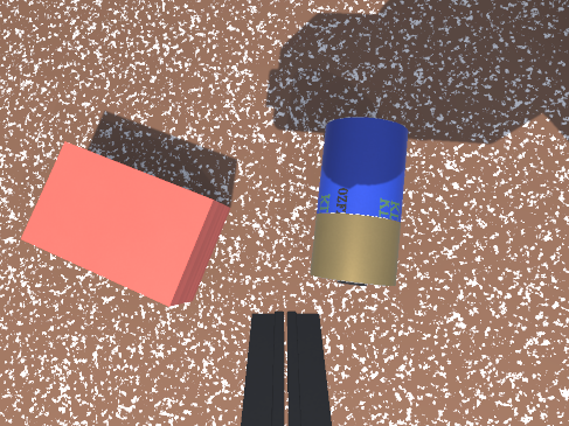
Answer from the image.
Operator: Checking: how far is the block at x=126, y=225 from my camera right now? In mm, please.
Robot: Roughly 183 mm from the viewpoint.
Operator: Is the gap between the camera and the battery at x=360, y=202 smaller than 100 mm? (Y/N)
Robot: N
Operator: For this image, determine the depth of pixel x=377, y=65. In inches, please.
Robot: Maybe 8.0 in.
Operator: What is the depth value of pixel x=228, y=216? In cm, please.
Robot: Somewhere near 20.5 cm.
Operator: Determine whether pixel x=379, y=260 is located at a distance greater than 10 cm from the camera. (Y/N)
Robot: Y
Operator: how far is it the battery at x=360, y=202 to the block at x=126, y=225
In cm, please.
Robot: About 9.3 cm.
